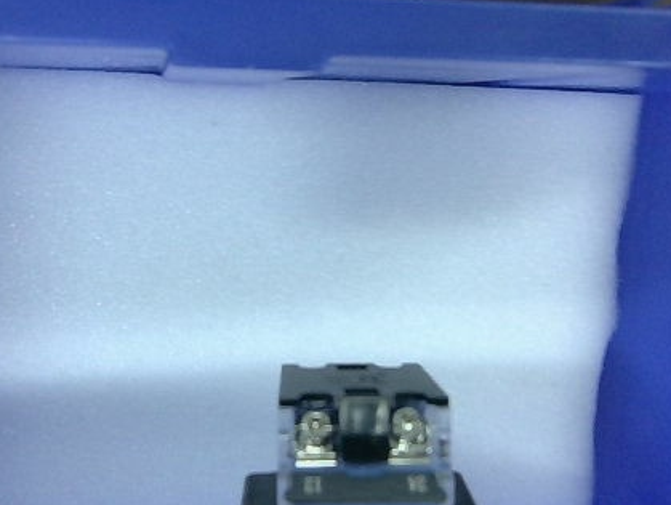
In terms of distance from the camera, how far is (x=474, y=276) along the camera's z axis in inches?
10.82

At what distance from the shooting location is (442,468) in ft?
0.430

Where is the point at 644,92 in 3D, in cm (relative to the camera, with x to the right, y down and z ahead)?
(10.5, -5.4, 25.8)

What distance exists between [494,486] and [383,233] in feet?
0.366

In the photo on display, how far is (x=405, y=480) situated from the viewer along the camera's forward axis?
13.0 centimetres

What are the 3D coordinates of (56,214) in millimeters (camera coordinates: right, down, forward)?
(-91, -13, 239)

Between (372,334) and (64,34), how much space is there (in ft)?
0.545

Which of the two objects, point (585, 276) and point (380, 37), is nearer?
point (380, 37)

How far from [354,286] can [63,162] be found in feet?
0.350

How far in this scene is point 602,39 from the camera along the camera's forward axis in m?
0.155

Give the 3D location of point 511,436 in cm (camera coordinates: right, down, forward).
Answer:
(6.8, 7.1, 29.1)

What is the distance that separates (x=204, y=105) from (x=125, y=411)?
109 mm

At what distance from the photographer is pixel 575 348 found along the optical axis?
28.9 centimetres

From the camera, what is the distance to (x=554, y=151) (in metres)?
0.271

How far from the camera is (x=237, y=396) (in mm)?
263

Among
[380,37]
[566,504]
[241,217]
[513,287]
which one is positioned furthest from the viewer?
[566,504]

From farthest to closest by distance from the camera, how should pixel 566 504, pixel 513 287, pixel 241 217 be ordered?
pixel 566 504, pixel 513 287, pixel 241 217

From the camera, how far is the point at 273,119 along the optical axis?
0.812 feet

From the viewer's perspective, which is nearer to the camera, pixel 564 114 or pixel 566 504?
pixel 564 114

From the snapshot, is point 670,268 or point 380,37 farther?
point 670,268

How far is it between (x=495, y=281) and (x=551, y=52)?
13.5 centimetres

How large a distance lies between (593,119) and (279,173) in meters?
0.114

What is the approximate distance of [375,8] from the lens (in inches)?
5.62
